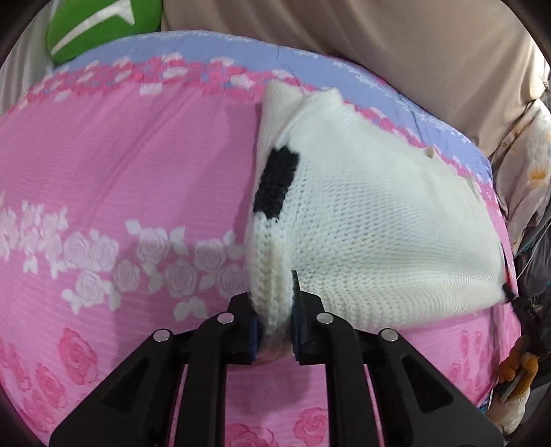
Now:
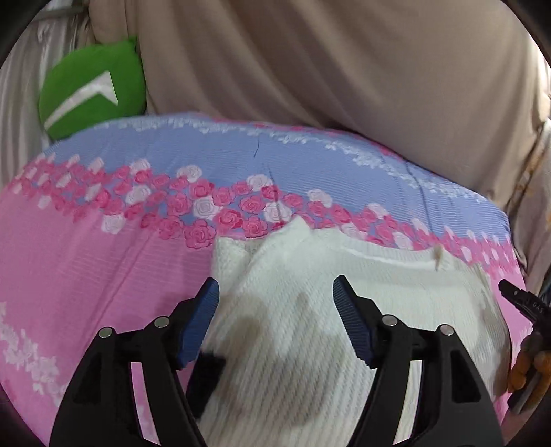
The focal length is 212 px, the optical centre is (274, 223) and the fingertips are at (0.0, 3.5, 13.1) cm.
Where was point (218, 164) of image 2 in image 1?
[247, 59]
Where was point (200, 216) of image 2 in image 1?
[238, 84]
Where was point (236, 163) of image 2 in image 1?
[261, 61]
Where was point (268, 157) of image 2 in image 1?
[287, 62]
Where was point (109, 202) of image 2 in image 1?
[145, 77]
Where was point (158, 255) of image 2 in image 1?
[203, 104]
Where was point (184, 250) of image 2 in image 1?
[228, 101]
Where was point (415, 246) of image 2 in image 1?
[410, 142]
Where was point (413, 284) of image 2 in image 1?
[414, 159]
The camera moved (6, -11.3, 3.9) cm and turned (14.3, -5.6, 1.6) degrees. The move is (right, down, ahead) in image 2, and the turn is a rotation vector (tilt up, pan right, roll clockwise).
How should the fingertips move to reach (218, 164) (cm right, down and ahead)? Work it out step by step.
In image 1: (247, 59)
Lens distortion: too large to triangulate
Depth ≈ 30.0 cm
Right of the camera ≈ -8.4 cm
Down from the camera ≈ -8.8 cm
Offset = (right, down, depth) − fingertips = (-8.4, -8.8, 30.0) − (0.0, 3.5, 13.1) = (-8.4, -12.3, 16.9) cm
Is that point where the fingertips would close? no
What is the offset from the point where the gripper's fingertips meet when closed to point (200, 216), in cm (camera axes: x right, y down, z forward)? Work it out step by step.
In image 1: (238, 84)
Lens distortion: too large to triangulate
Depth ≈ 23.9 cm
Right of the camera ≈ -8.7 cm
Down from the camera ≈ -0.8 cm
Offset = (right, down, depth) − fingertips = (-8.7, -0.8, 23.9) − (0.0, 3.5, 13.1) = (-8.7, -4.3, 10.8) cm
Is that point where the fingertips would close? no
